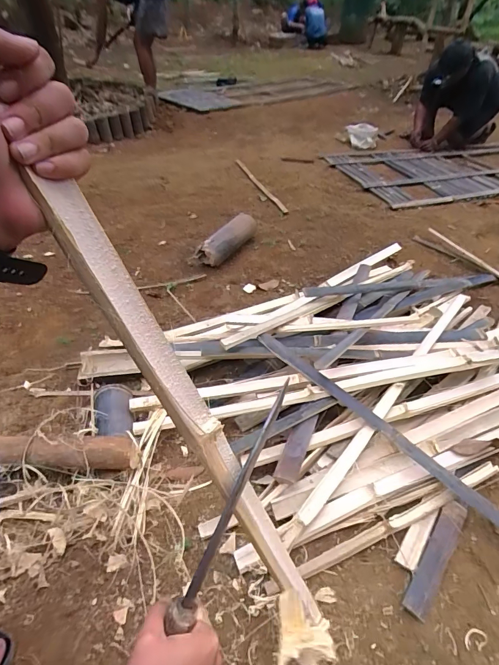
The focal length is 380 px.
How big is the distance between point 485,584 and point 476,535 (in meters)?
0.08

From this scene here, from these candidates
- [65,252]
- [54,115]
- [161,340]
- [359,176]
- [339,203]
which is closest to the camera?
[54,115]

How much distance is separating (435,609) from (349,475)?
24.6 cm

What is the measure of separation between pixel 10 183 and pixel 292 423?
70.5 cm

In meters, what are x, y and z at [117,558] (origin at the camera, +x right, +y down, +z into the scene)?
(-0.237, 0.407, 0.674)

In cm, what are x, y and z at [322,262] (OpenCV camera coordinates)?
(30.5, -29.3, 156.8)

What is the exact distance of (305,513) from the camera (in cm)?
71.8

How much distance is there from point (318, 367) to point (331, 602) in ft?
1.39

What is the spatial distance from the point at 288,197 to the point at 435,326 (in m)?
1.23

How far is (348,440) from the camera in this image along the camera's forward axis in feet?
2.71

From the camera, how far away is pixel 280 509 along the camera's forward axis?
2.393 ft

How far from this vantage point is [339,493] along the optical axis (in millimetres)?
751

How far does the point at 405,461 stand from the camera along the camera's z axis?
79.5 centimetres

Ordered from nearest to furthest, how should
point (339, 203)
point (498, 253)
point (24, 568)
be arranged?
point (24, 568), point (498, 253), point (339, 203)

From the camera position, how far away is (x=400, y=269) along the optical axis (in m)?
1.36

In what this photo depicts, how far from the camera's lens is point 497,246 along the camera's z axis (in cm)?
165.5

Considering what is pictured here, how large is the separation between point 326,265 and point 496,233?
86.8 centimetres

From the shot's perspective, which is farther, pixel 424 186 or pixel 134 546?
pixel 424 186

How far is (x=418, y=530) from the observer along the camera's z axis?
71.4 centimetres

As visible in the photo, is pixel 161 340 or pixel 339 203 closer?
pixel 161 340

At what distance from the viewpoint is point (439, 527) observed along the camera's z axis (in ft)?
2.35

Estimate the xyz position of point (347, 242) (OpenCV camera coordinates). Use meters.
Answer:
(0.445, -0.409, 1.702)

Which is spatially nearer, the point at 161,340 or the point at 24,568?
the point at 161,340
